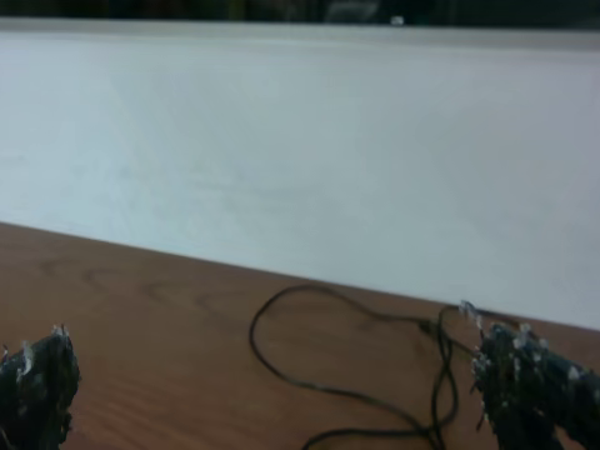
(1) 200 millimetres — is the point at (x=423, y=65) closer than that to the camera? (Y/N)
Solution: N.
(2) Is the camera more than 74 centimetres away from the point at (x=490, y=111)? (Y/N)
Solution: N.
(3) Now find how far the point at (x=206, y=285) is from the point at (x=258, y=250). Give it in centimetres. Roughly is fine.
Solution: About 10 centimetres.
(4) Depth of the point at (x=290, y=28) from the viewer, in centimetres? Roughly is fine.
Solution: About 53 centimetres.
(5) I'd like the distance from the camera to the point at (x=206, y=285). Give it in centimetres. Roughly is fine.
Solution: About 64 centimetres.
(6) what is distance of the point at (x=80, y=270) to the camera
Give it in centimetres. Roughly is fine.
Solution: About 64 centimetres.
